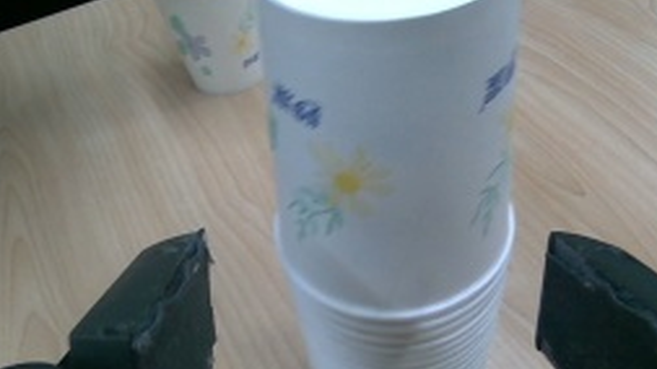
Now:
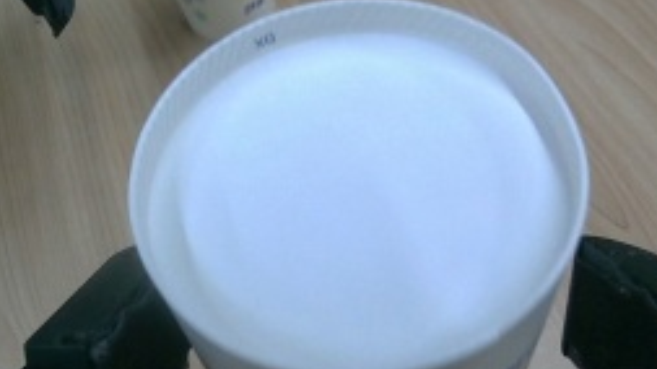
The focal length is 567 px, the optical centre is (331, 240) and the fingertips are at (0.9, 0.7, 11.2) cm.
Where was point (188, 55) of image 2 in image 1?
[195, 106]
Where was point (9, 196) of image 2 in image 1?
[42, 225]
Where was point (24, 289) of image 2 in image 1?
[61, 296]
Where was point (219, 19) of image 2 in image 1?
[222, 73]
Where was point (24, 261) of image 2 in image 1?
[60, 274]
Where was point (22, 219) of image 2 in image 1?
[55, 242]
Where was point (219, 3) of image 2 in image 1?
[223, 58]
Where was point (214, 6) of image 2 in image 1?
[218, 61]
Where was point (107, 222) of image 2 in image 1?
[134, 236]
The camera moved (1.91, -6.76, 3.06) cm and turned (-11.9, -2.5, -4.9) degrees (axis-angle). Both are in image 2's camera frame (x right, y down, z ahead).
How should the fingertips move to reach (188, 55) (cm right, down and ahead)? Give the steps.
In image 1: (195, 106)
Lens distortion: small
Without the rotation = (195, 106) rotated by (11.9, 2.5, 4.9) degrees = (229, -36)
Disparity in y = -36 - 55 = -91 px
Pixels from centre = -36 - 240 = -276 px
Depth = (focal length * move down - pixels from centre * move ahead) / disparity = (567 * (-6.76) - (-276) * 3.06) / (-91) = (-3832.92 - (-844.56)) / (-91) = -2988.36 / (-91) = 32.8 cm
Right of the camera = (x - centre x) * depth / focal length = (188 - 331) * 32.8 / 567 = -8.3 cm
Down from the camera = (y - centre y) * depth / focal length = (55 - 240) * 32.8 / 567 = -10.7 cm
Offset = (right, down, depth) - fingertips = (-8.3, -10.7, 32.8) - (0.9, 0.7, 11.2) = (-9.2, -11.4, 21.6) cm
Would closing now pinch that exact spot? no
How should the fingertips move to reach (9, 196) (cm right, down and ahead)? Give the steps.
In image 1: (42, 225)
Lens distortion: small
Without the rotation = (42, 225) rotated by (11.9, 2.5, 4.9) degrees = (71, 82)
Disparity in y = 82 - 196 = -114 px
Pixels from centre = 82 - 240 = -158 px
Depth = (focal length * move down - pixels from centre * move ahead) / disparity = (567 * (-6.76) - (-158) * 3.06) / (-114) = (-3832.92 - (-483.48)) / (-114) = -3349.44 / (-114) = 29.4 cm
Right of the camera = (x - centre x) * depth / focal length = (9 - 331) * 29.4 / 567 = -16.7 cm
Down from the camera = (y - centre y) * depth / focal length = (196 - 240) * 29.4 / 567 = -2.3 cm
Offset = (right, down, depth) - fingertips = (-16.7, -2.3, 29.4) - (0.9, 0.7, 11.2) = (-17.6, -3.0, 18.2) cm
Would closing now pinch that exact spot? no
